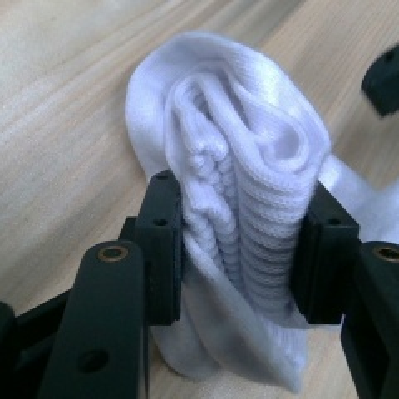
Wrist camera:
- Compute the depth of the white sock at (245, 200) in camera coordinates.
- 2.9in
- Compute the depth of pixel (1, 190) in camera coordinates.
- 3.9in
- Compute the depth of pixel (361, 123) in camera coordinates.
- 6.4in
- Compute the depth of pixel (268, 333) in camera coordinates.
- 3.3in
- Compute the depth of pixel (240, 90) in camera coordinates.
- 3.1in
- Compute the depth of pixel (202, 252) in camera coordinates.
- 3.1in
